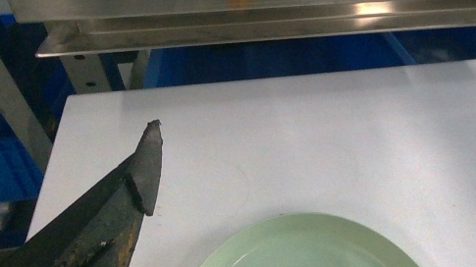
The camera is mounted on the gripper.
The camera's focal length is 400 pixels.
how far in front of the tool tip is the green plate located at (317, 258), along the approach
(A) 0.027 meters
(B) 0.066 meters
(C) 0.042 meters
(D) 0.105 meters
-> (D) 0.105 meters
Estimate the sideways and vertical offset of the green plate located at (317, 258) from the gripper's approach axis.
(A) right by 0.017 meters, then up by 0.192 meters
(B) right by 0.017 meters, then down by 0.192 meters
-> (B) right by 0.017 meters, then down by 0.192 meters
